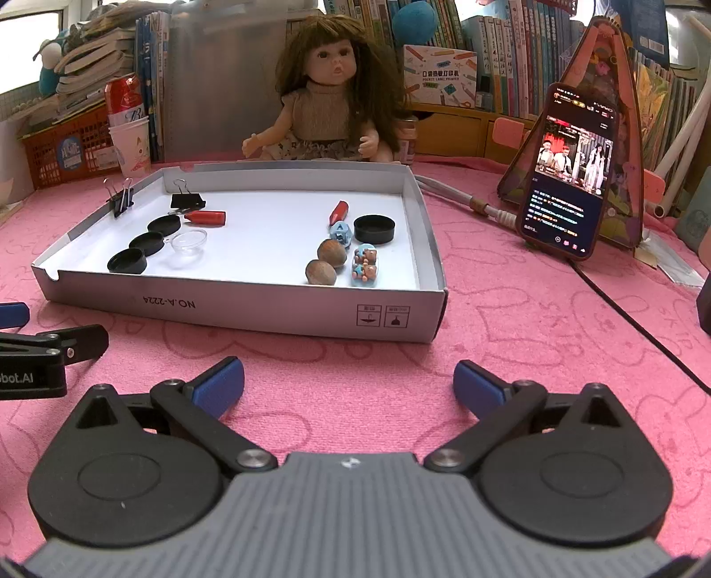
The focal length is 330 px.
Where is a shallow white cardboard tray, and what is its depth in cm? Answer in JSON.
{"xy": [249, 306], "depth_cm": 16.9}
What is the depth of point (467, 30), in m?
0.418
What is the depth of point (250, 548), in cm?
3.4
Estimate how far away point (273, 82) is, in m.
0.455
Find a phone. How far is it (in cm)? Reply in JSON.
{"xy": [568, 174], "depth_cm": 24.6}
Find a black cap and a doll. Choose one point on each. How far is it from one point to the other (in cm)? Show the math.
Black cap: pixel (374, 228), depth: about 27.0 cm
Doll: pixel (329, 89), depth: about 38.8 cm
Offset across the image: about 21.8 cm
Depth offset = 38.8 - 27.0 = 11.8 cm
Distance = sqrt(offset across the image^2 + depth offset^2) = sqrt(21.8^2 + 11.8^2) = 24.8 cm
